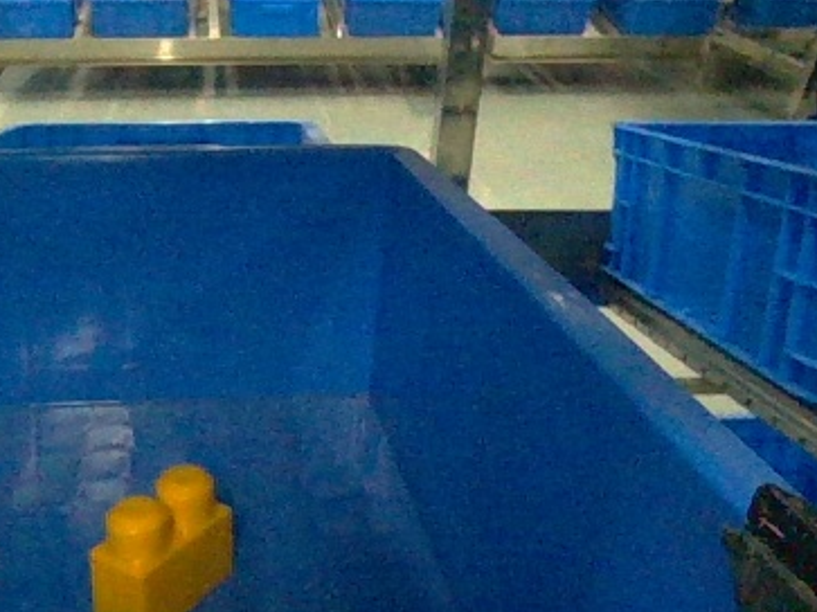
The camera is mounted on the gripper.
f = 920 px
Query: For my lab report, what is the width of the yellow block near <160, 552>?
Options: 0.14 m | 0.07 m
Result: 0.07 m
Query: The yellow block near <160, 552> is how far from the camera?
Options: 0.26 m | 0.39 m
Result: 0.39 m
